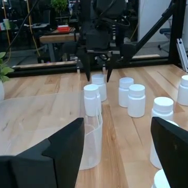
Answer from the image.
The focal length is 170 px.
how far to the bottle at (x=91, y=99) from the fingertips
11.1 in.

